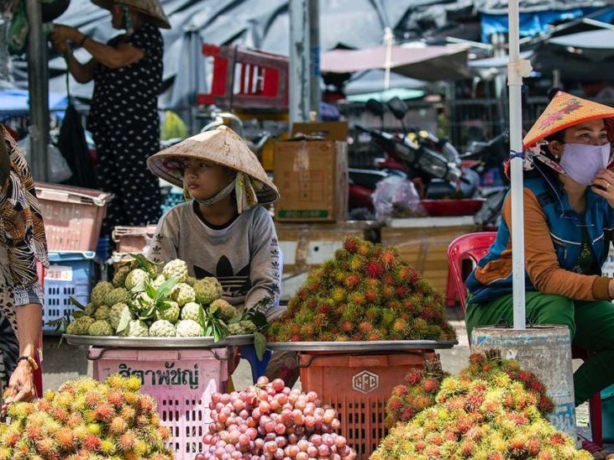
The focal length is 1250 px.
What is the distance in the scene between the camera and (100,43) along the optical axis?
8089mm

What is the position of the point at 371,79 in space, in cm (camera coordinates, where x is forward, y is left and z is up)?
(1723, -89, 208)

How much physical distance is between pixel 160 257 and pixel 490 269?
1.43 meters

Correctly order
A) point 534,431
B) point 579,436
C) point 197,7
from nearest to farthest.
point 534,431 < point 579,436 < point 197,7

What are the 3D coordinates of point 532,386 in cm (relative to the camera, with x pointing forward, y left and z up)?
(431, -78, -54)

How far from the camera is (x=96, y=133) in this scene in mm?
8361

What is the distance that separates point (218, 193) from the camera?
5.37 m

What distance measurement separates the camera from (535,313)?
472cm

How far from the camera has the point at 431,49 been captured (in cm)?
1488

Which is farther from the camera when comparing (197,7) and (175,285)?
(197,7)

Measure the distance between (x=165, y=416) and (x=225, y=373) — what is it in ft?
0.94

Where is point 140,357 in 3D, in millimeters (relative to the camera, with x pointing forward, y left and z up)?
(4686, 625, -478)

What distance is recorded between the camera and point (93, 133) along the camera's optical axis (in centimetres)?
837

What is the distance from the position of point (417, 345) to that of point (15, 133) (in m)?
5.01

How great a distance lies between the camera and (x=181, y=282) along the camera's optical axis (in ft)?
16.2

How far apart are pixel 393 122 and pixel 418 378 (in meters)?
12.2

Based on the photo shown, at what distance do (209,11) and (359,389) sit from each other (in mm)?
12423

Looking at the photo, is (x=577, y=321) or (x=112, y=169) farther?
(x=112, y=169)

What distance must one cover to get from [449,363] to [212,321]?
2.94 meters

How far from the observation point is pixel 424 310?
4.73m

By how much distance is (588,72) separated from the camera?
1633 centimetres

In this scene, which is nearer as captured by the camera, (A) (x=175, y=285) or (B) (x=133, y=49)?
(A) (x=175, y=285)

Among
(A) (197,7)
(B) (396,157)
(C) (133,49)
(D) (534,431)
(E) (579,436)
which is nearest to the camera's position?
(D) (534,431)
